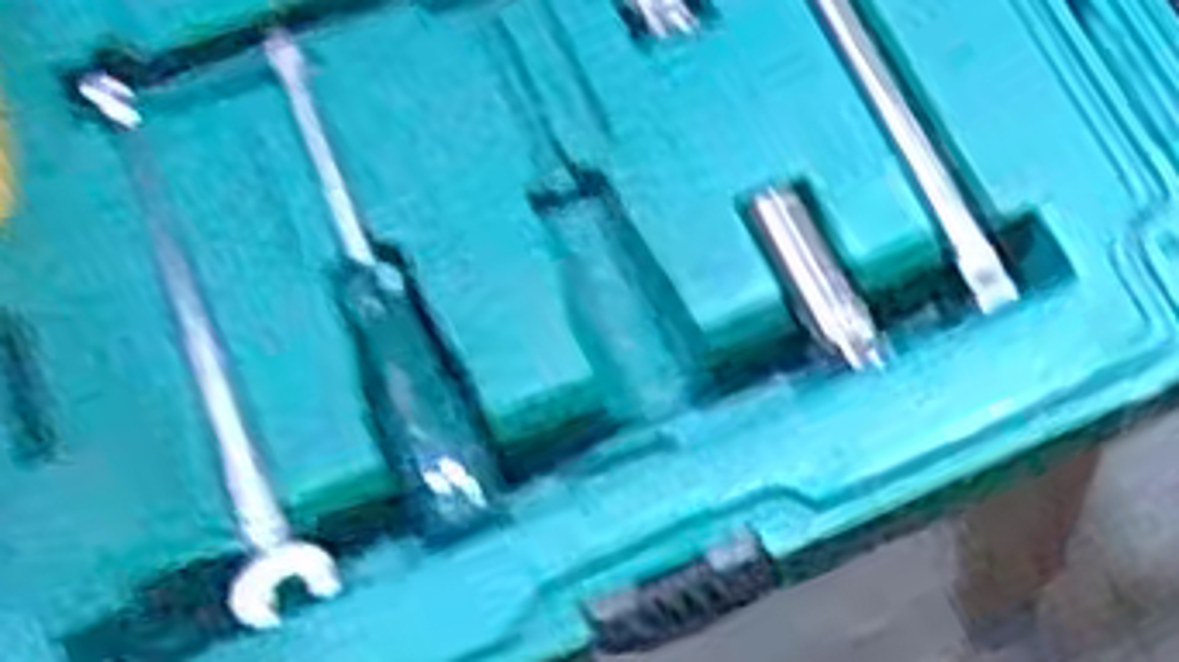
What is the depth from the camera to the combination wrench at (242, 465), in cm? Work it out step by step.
Edges: (80, 78), (305, 603)
Physical size across the line of sight ≈ 17.3 cm
Apparent size = √((305 − 80)² + (603 − 78)²) = 571 px
Focal length ≈ 2080 px
Depth = focal length × physical size / apparent size = 2080 × 17.3 / 571 = 63.0 cm
